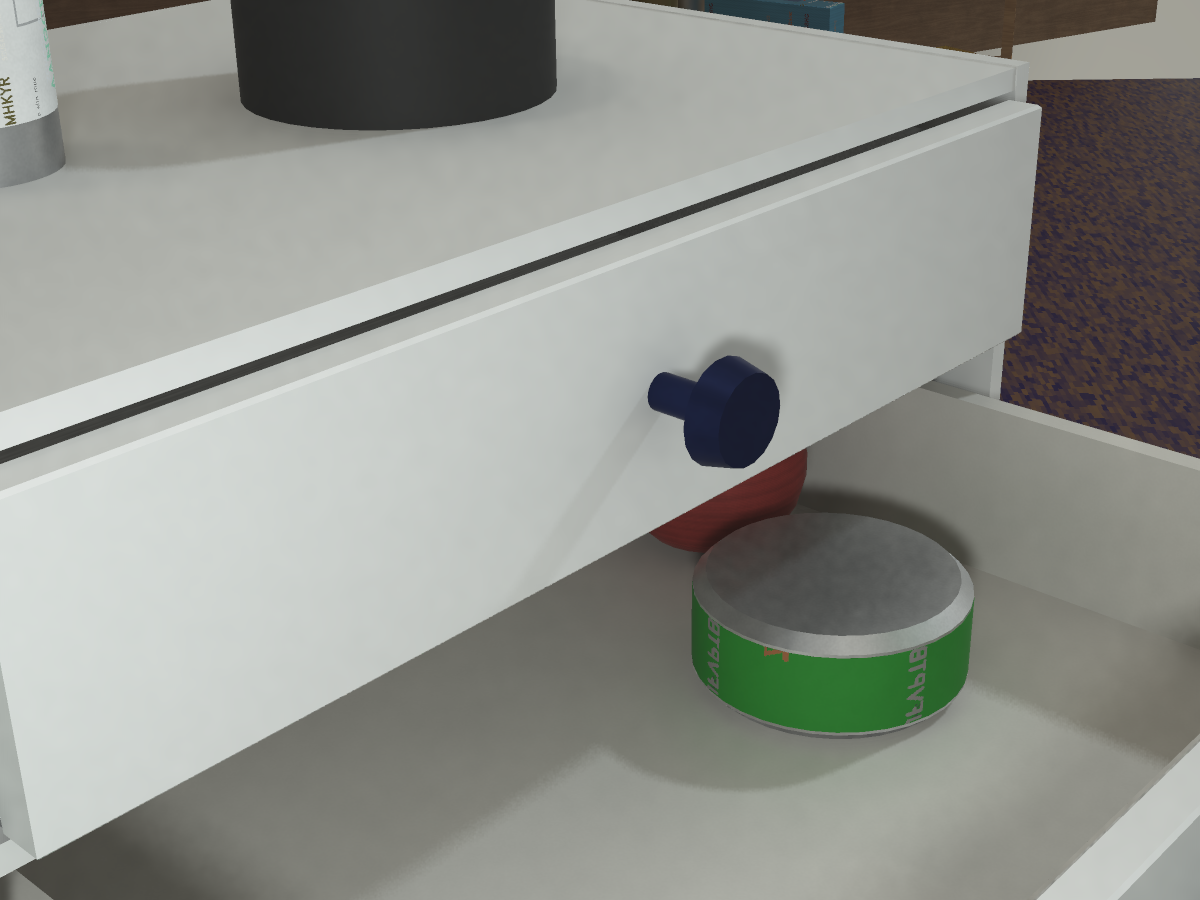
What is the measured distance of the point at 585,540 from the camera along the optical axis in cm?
42.8

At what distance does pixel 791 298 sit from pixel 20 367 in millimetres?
212

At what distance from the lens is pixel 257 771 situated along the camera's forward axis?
500 mm

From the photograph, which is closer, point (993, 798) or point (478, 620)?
point (478, 620)

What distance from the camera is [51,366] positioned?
33.0 centimetres

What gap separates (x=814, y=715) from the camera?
503mm

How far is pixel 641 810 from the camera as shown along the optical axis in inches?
18.91

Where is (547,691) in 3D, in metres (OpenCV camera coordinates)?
(-0.016, 0.074, 0.535)

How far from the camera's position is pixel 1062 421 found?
566 millimetres

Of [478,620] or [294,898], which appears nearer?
[478,620]

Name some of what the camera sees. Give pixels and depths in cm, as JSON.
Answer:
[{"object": "can", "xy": [831, 625], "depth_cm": 50.0}]

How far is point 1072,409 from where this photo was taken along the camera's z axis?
3007mm

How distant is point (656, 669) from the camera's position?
0.546 m

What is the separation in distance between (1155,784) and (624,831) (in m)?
0.157

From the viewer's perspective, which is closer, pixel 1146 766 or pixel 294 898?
pixel 294 898

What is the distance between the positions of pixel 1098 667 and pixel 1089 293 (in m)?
3.126

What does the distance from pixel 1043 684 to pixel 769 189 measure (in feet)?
0.601

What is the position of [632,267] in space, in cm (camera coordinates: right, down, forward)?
(0.8, -4.3, 41.3)
